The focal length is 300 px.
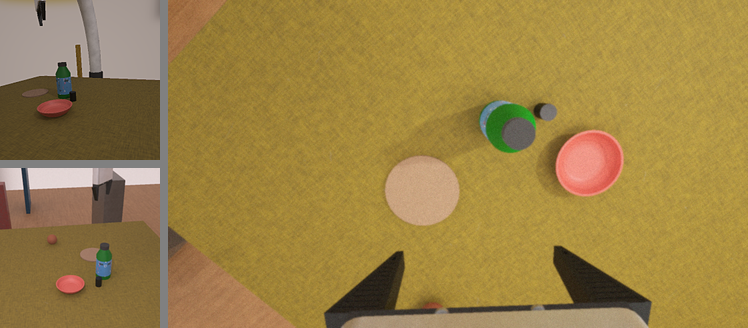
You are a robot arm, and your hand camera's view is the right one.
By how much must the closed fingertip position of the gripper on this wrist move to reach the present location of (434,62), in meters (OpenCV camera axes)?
(-0.040, -0.177, 0.219)

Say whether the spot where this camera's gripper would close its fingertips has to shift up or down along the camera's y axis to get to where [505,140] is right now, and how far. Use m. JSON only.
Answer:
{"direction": "up", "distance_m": 0.071}

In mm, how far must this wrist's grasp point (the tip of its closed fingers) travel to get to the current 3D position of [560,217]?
314

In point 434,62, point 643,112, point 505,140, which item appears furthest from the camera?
point 643,112

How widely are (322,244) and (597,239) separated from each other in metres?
0.407

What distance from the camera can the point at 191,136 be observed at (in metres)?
0.388

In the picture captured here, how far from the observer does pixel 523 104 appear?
391mm

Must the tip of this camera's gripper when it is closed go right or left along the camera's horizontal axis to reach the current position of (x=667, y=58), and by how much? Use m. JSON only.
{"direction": "right", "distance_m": 0.260}

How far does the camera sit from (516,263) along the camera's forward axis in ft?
1.481

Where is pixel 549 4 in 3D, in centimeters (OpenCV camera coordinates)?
(11.2, -19.6, 36.2)

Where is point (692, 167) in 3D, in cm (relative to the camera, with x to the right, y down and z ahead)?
(33.3, 0.5, 42.2)

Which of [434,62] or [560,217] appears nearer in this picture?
[434,62]

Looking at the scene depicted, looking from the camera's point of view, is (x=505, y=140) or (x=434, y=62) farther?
(x=434, y=62)

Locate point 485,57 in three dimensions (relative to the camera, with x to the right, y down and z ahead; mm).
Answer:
(35, -135, 375)

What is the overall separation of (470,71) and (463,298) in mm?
338

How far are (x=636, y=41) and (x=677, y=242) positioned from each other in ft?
0.995

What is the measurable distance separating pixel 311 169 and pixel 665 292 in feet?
1.875

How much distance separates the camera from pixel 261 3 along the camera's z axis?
0.351 metres

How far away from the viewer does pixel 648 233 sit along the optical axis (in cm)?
44.6

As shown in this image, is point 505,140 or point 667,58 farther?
point 667,58

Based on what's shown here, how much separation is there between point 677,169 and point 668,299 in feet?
0.718

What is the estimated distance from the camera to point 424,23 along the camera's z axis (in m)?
0.363

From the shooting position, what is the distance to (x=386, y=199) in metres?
0.418

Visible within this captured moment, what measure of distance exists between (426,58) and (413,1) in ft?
0.221

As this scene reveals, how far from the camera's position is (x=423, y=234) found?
0.434m

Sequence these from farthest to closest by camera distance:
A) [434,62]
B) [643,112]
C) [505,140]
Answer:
[643,112], [434,62], [505,140]

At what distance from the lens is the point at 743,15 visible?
0.373 metres
